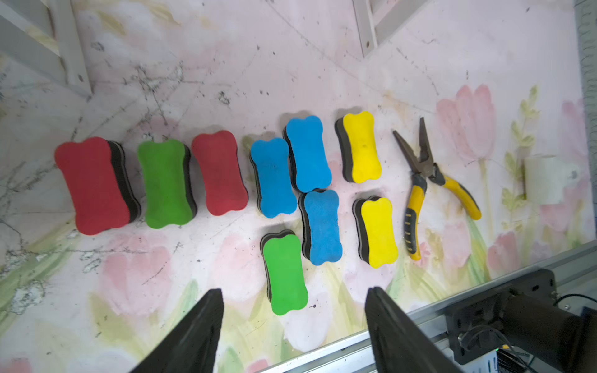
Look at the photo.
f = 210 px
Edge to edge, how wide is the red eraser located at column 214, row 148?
0.033 m
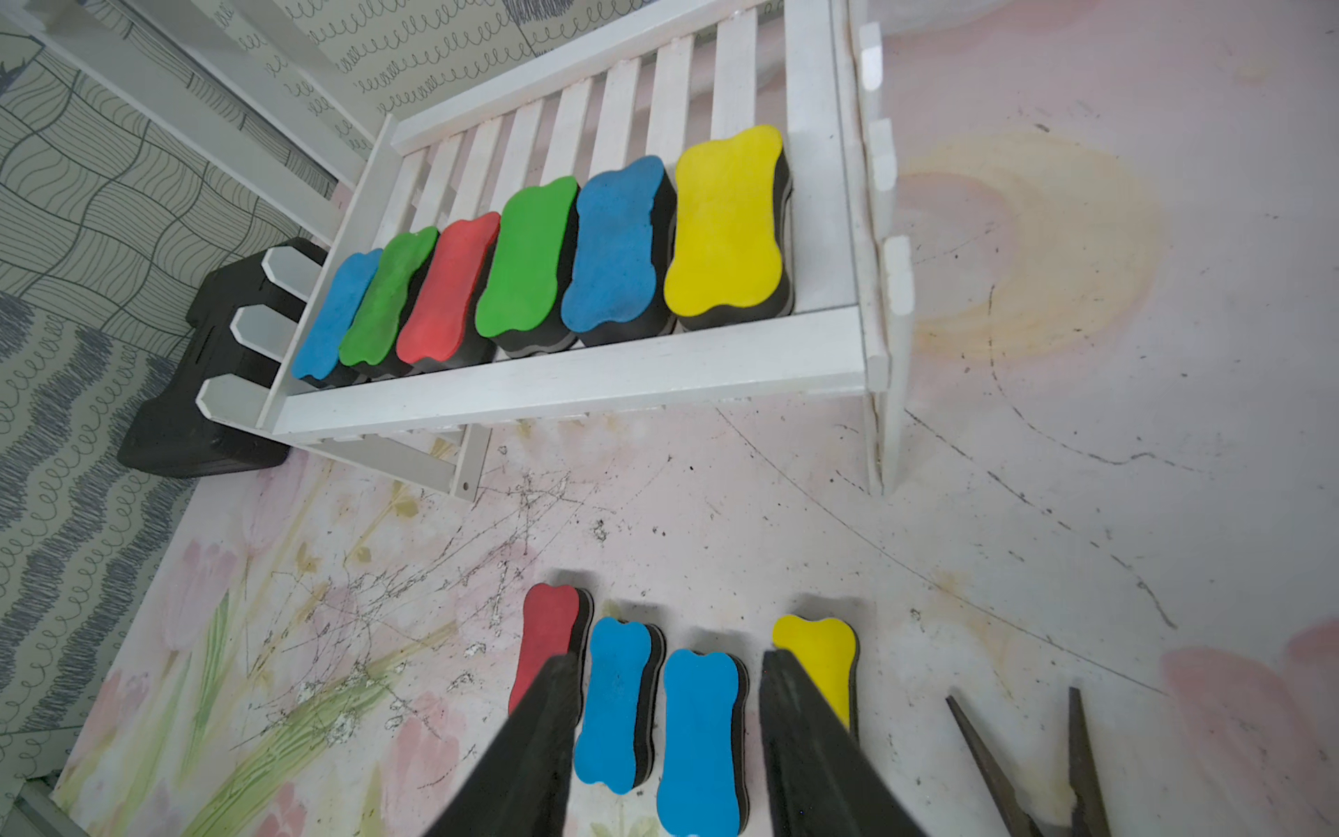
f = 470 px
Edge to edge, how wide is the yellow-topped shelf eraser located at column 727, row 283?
0.035 m
